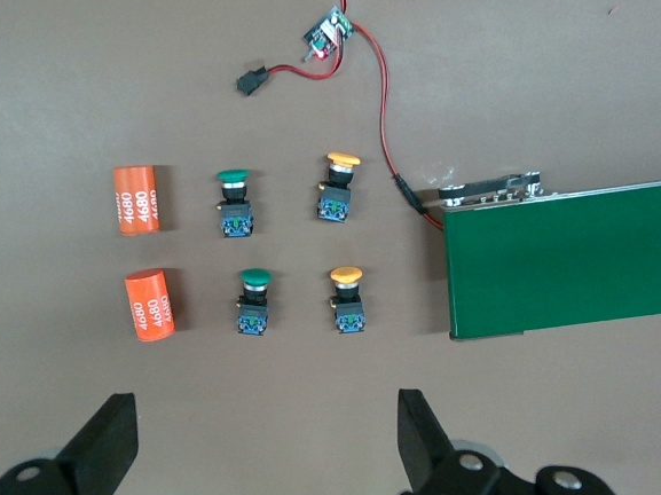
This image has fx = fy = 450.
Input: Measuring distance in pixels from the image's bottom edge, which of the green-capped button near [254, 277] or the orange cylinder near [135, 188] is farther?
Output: the orange cylinder
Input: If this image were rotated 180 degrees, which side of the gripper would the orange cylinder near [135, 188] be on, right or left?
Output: right
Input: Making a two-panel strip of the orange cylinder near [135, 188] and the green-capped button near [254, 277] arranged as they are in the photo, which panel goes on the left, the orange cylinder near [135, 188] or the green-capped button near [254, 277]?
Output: the orange cylinder
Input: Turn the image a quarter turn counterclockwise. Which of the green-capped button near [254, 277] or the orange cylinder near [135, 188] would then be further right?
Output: the green-capped button
